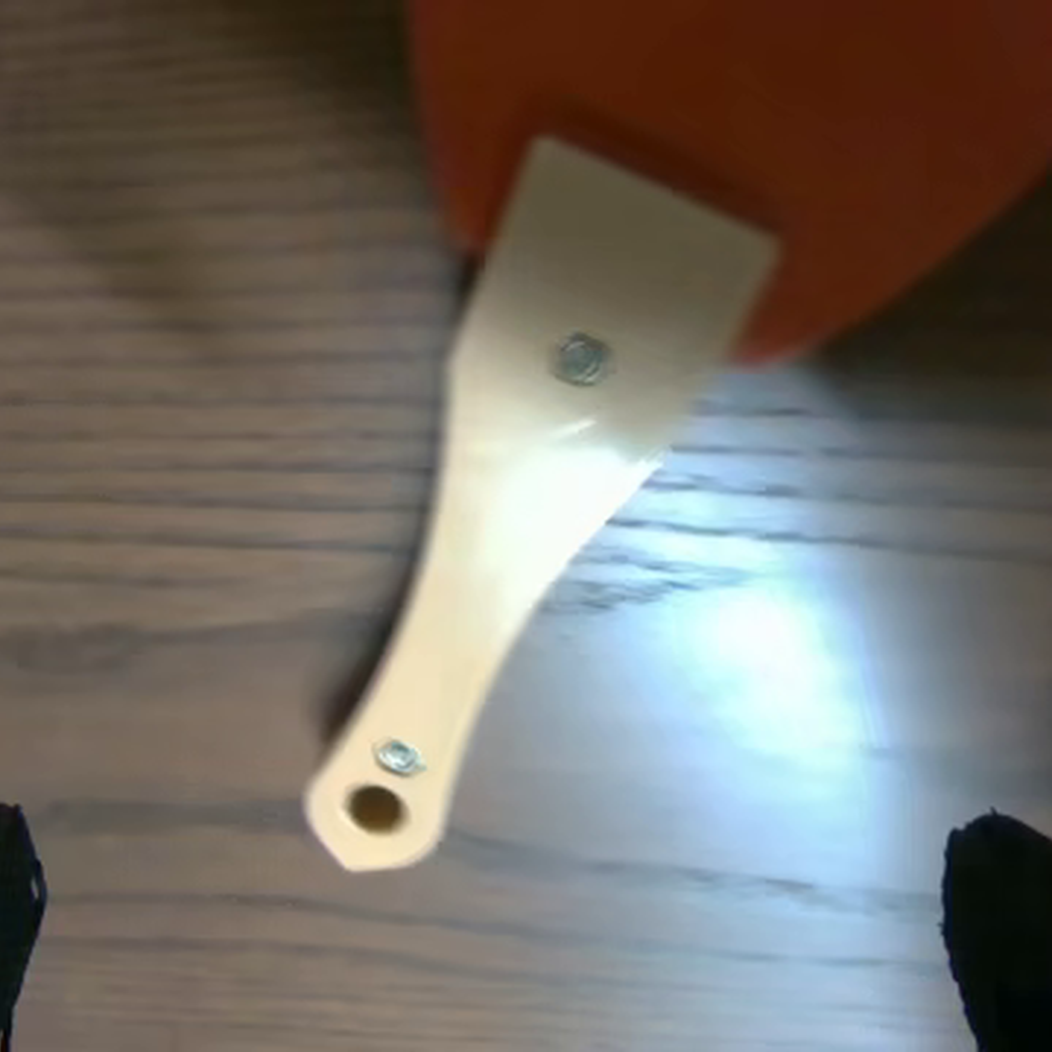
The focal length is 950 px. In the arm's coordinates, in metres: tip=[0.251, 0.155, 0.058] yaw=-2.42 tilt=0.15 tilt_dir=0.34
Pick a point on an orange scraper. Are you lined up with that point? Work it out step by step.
Orange scraper: pixel (723, 162)
Going straight down, the gripper lands at: (537, 605)
Offset right in the picture: about 0.022 m
Offset up in the picture: about 0.064 m
Picture right, in the arm's axes = (cos(yaw), sin(yaw)) = (cos(-2.42), sin(-2.42)) = (-0.751, -0.661)
Picture up, in the arm's axes = (-sin(yaw), cos(yaw)) = (0.661, -0.751)
Move = offset right * picture right + offset up * picture up = 0.022 * (-0.751, -0.661) + 0.064 * (0.661, -0.751) = (0.026, -0.063) m
Goal = tip + move = (0.251, 0.155) + (0.026, -0.063) = (0.277, 0.092) m
Distance to move = sqrt(0.026^2 + (-0.063)^2) = 0.068 m
Lined up (within 0.02 m)? 0.068 >= 0.02, so no
